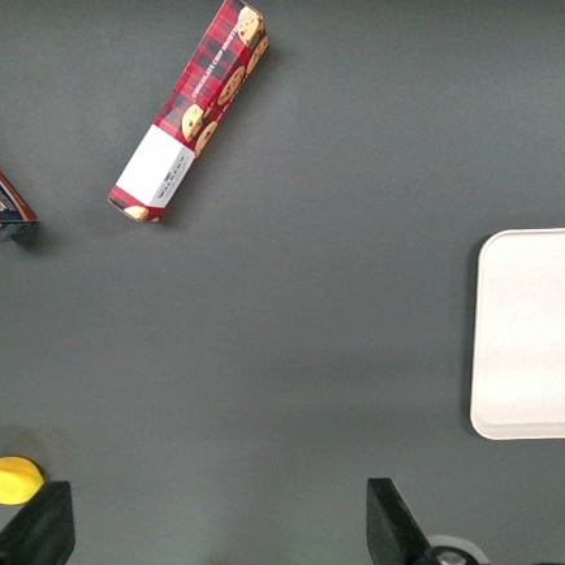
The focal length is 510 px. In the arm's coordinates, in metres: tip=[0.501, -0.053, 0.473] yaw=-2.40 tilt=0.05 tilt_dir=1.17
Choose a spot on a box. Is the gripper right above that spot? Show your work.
Box: pixel (190, 112)
Spot straight below the gripper: (257, 290)
Gap right in the image ≈ -0.061 m
Gap up in the image ≈ 0.193 m
Image right, in the arm's axes = (cos(yaw), sin(yaw)) = (cos(-2.40), sin(-2.40)) = (-0.737, -0.675)
Image up, in the arm's axes = (-sin(yaw), cos(yaw)) = (0.675, -0.737)
Move = gap right × image right + gap up × image up = -0.061 × (-0.737, -0.675) + 0.193 × (0.675, -0.737) = (0.175, -0.101) m
Goal = tip + move = (0.501, -0.053) + (0.175, -0.101) = (0.676, -0.154) m
Length of the move = √(0.175² + (-0.101)²) = 0.202 m
Lined up (within 0.02 m)? 0.202 ≥ 0.02, so no
